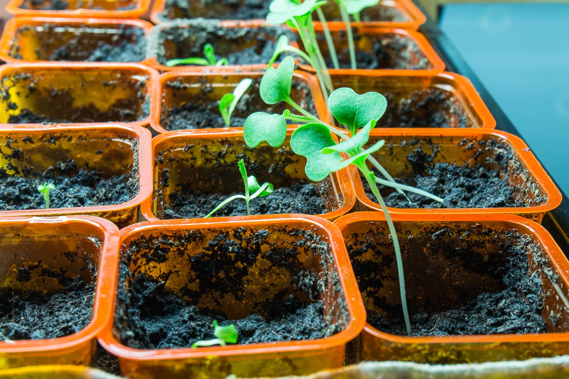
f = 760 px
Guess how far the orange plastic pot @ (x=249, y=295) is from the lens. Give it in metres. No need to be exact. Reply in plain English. The orange plastic pot @ (x=249, y=295) is at a depth of 0.22 m.
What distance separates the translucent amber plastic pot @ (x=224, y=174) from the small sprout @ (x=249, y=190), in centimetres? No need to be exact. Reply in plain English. A string stretched from the translucent amber plastic pot @ (x=224, y=174) to the small sprout @ (x=249, y=190) would measure 3 cm.
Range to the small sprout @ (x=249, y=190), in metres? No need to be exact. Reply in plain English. Seen from the camera, the small sprout @ (x=249, y=190) lies at a depth of 0.23 m.
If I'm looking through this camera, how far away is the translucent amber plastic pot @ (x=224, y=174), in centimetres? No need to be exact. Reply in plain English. The translucent amber plastic pot @ (x=224, y=174) is at a depth of 26 cm.
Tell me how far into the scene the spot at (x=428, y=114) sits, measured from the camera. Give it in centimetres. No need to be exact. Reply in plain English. The spot at (x=428, y=114) lies at roughly 31 cm from the camera.
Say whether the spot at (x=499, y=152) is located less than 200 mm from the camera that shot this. Nope
